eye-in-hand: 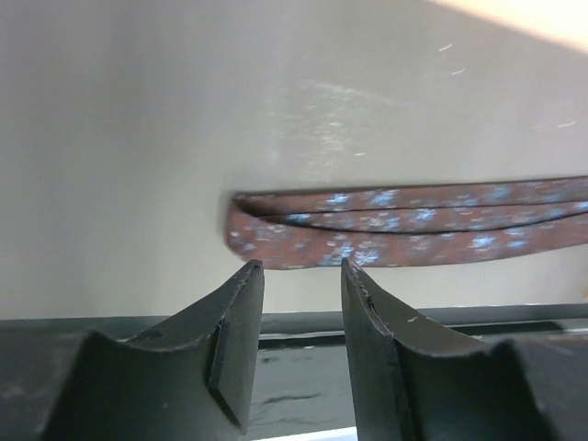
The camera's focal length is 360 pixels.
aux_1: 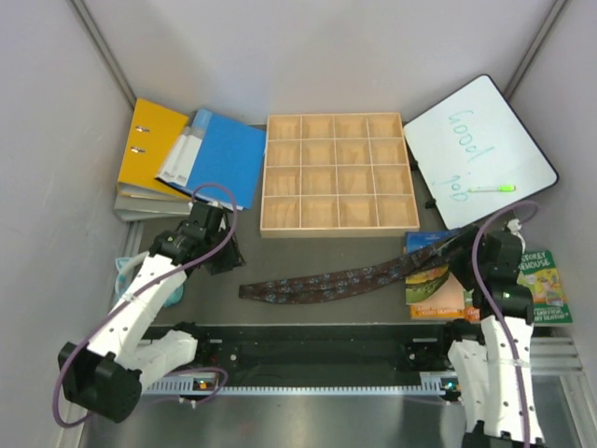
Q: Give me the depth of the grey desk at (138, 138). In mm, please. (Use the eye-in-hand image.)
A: 218 mm
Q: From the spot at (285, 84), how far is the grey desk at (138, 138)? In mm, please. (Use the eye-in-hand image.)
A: 97 mm
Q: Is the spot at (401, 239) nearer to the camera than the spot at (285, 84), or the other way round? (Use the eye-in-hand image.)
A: the spot at (285, 84)
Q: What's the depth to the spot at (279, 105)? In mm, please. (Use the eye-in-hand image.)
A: 234 mm
